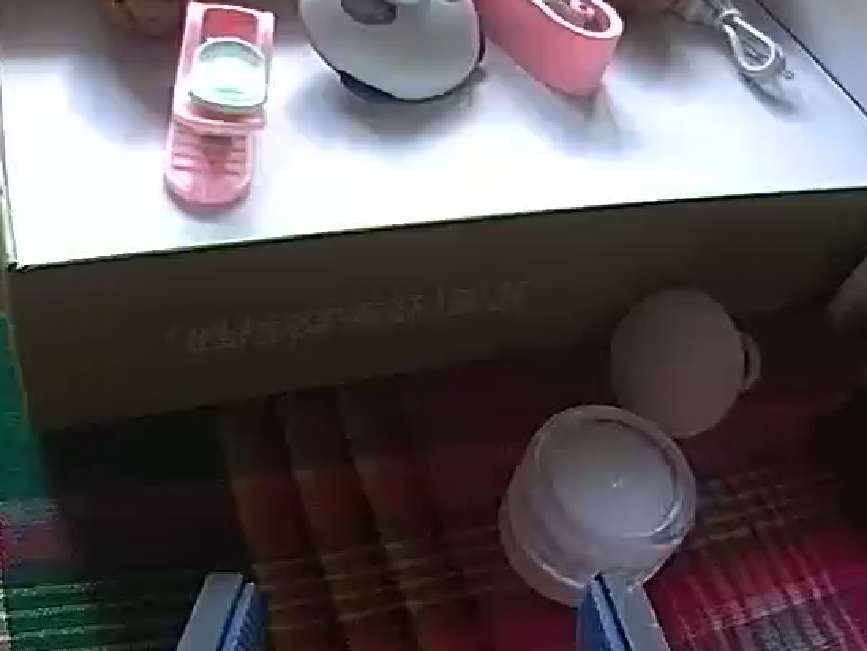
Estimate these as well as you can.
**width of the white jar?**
That'd be about 27 mm.

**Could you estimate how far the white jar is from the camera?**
Close to 139 mm.

